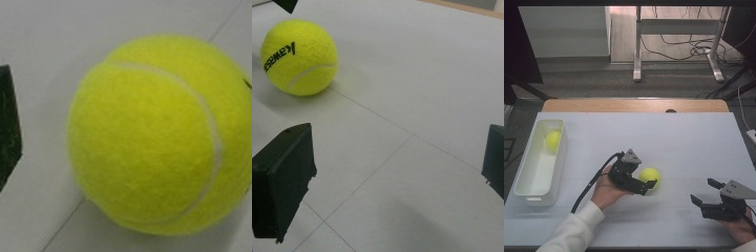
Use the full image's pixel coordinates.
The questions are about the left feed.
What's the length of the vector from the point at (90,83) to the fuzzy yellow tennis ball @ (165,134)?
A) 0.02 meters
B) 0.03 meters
B) 0.03 meters

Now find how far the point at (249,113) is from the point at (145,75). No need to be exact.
0.03 meters

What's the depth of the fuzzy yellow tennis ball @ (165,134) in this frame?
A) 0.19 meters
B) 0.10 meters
B) 0.10 meters

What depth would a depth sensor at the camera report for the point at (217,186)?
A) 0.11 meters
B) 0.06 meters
A) 0.11 meters

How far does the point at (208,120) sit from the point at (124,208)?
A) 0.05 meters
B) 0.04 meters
B) 0.04 meters

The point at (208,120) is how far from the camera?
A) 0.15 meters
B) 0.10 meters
B) 0.10 meters

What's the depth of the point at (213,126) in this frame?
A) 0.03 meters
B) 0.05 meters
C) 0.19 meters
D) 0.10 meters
D) 0.10 meters

